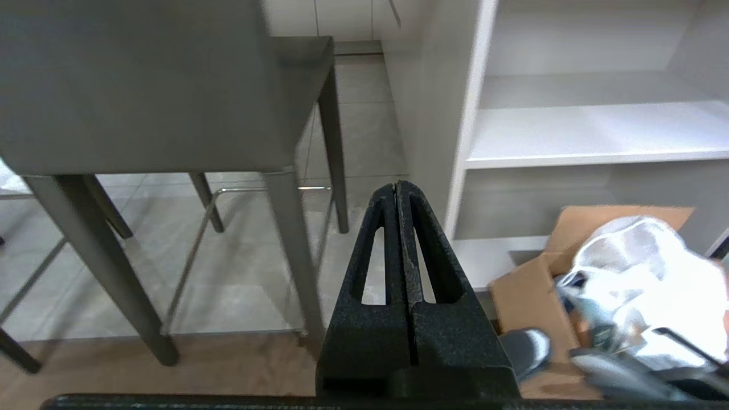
Prompt: Guess how far point (x=381, y=138) is from the lens. Roughly is fine. Tell me briefly.
Response: 151 cm, roughly.

Prompt: Guess how far point (x=65, y=214) is from the lens. Roughly is fine. Tell me briefly.
Response: 52 cm, roughly.

Prompt: Guess how far point (x=548, y=177) is from the lens. Roughly is fine. Tell me briefly.
Response: 104 cm, roughly.

Prompt: Guess how far point (x=151, y=36) is from the lens. Roughly is fine. Tell me briefly.
Response: 35 cm, roughly.

